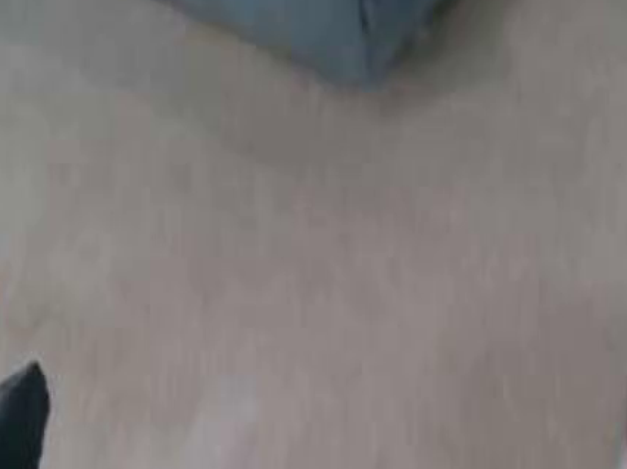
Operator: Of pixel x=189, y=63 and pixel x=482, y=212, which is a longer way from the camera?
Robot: pixel x=189, y=63
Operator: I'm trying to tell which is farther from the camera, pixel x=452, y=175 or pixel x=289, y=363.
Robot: pixel x=452, y=175
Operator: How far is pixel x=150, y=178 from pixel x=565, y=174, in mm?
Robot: 428
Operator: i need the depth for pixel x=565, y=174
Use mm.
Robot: 763
